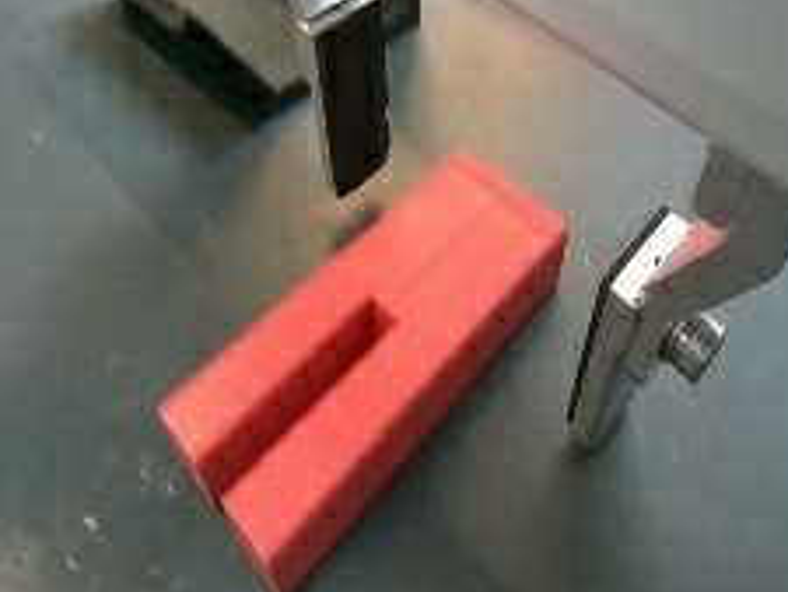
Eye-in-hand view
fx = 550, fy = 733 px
**From end to end, how long is the red board at [460, 260]? (Unit: millimetres) Roughly is fine.**
99 millimetres.

